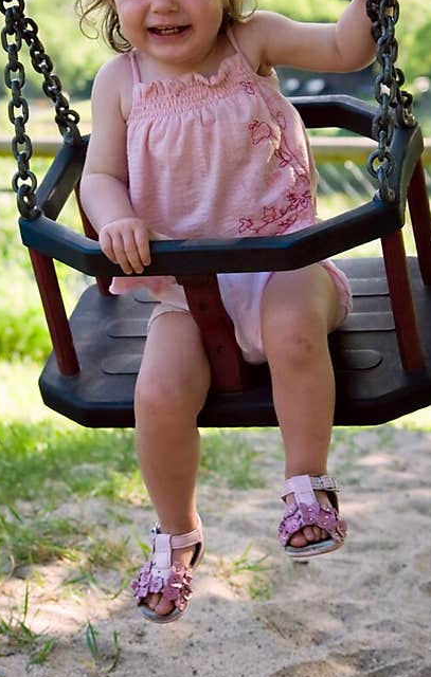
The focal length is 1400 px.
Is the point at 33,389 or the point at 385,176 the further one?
the point at 33,389

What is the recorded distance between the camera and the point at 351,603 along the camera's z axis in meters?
3.31

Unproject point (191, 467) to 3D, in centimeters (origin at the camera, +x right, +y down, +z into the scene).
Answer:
(-4, 21, 228)

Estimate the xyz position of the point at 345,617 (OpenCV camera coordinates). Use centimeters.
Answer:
(30, 64, 324)

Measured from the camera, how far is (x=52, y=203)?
237cm

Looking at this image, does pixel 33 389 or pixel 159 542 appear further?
pixel 33 389

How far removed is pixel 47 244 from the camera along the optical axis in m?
2.07

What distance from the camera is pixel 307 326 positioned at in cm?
220

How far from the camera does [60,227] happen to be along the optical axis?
82.1 inches

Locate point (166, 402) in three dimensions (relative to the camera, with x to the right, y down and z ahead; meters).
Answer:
(-0.08, 0.10, 2.20)

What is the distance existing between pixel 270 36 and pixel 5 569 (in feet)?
5.07

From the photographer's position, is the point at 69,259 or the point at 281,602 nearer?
the point at 69,259

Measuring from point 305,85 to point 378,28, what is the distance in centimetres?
3195

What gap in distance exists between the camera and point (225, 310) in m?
2.23

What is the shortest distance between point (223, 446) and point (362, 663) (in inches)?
63.0

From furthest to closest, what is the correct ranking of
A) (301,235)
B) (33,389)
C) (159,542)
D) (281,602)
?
(33,389), (281,602), (159,542), (301,235)

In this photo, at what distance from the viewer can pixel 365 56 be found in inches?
92.5

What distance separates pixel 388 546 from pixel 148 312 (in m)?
1.33

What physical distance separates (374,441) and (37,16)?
71.5 ft

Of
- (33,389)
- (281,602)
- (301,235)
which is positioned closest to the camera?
(301,235)

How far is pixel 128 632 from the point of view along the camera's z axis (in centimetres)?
312

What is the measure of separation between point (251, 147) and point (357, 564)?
1514 millimetres

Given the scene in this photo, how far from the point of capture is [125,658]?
300 centimetres
